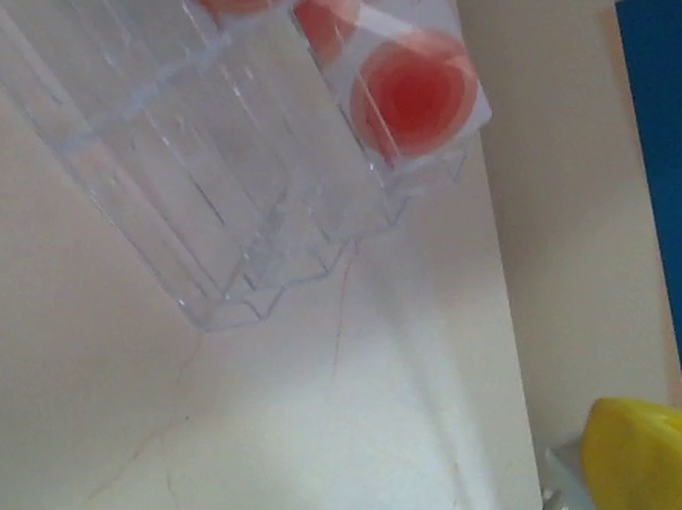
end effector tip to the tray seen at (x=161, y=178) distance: 16.9 centimetres
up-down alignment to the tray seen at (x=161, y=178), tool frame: 2.5 centimetres down
